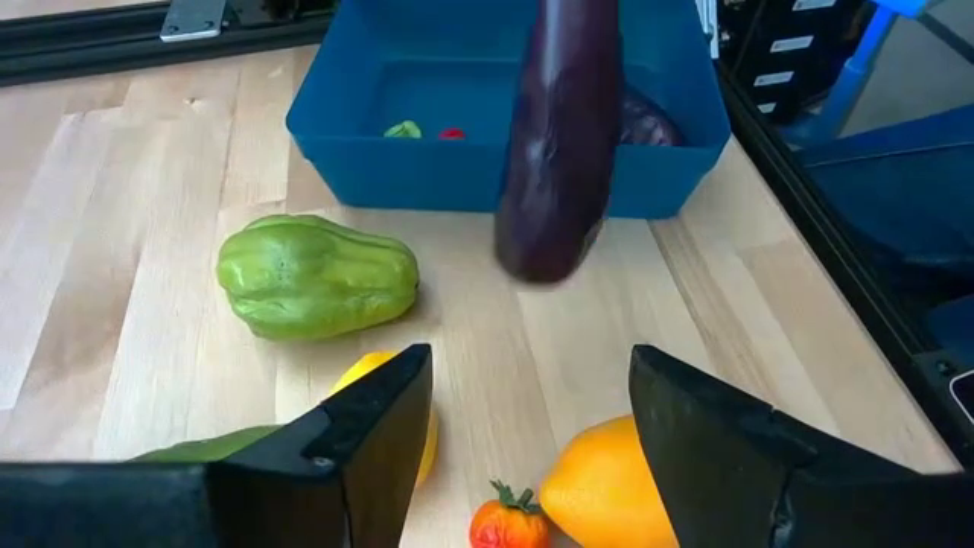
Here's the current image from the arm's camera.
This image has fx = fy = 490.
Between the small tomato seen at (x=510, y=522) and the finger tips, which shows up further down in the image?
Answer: the small tomato seen at (x=510, y=522)
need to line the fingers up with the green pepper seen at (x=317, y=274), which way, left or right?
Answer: left
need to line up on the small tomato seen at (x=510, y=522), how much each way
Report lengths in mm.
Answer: left: 3, down: 105
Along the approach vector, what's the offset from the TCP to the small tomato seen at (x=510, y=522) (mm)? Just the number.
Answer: 57
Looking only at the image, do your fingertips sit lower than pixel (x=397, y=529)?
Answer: no
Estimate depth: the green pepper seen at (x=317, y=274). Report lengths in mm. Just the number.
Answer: 246
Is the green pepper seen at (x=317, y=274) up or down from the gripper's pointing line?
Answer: down
